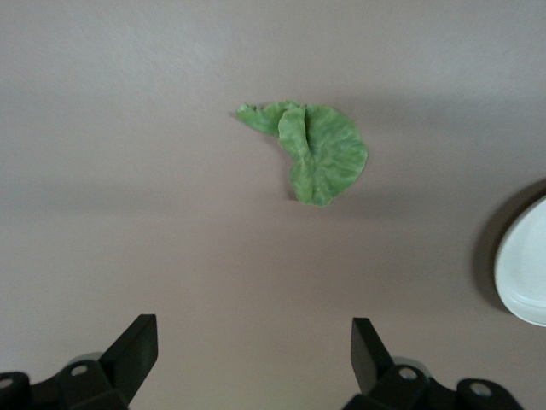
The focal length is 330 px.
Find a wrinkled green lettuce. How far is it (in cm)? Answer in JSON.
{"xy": [322, 143], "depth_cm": 35.6}
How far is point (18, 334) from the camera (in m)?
0.458
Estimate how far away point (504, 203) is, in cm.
38.5
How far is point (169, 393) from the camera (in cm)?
49.8
